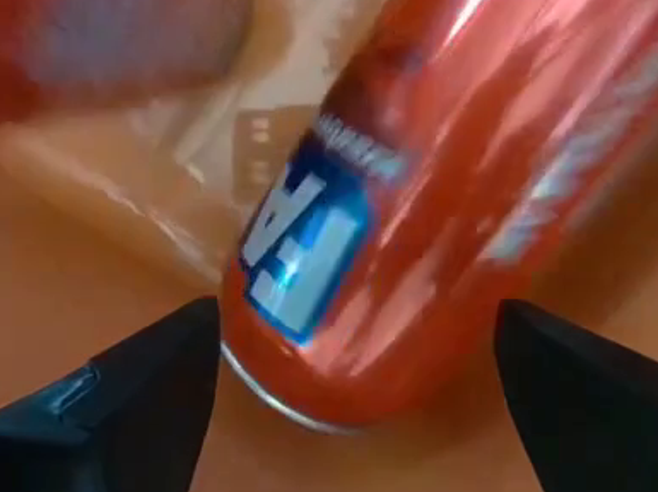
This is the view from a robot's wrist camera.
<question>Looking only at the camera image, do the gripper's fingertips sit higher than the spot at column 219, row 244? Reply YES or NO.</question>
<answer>NO</answer>
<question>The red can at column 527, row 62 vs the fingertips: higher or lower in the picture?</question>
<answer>higher</answer>
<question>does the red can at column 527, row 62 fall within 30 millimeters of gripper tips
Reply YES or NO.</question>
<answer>NO</answer>
